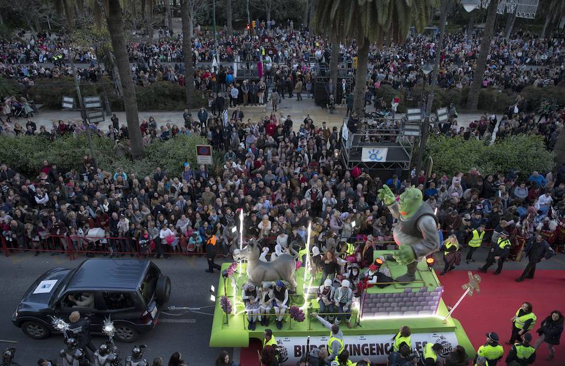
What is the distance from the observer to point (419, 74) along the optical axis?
106 ft

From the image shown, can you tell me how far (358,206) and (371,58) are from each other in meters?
26.5

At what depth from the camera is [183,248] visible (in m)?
14.2

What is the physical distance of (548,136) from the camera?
819 inches

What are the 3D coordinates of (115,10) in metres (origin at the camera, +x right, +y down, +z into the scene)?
(-6.56, -6.77, 16.45)

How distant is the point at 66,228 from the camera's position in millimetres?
14023

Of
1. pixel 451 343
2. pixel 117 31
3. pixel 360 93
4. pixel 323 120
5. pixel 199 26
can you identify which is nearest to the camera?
pixel 451 343

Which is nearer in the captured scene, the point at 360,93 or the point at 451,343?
the point at 451,343

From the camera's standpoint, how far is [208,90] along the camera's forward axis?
98.0 ft

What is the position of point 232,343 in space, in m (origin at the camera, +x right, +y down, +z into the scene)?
(-1.20, 3.85, 10.02)

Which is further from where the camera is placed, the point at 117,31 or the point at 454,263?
the point at 117,31

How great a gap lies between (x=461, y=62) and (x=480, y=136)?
19.9 meters

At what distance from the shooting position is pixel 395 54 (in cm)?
3953

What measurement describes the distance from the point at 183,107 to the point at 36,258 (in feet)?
55.8

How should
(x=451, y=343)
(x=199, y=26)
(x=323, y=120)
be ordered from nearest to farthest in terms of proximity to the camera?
(x=451, y=343), (x=323, y=120), (x=199, y=26)

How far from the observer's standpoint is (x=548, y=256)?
486 inches

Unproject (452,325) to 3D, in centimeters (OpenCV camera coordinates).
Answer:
(423, 354, 1038)

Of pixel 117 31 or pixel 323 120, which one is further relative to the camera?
pixel 323 120

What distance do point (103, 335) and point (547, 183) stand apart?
16.3m

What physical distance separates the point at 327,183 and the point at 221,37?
39078mm

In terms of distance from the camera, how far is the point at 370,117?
902 inches

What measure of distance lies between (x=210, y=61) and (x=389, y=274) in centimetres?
3417

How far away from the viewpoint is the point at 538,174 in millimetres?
16406
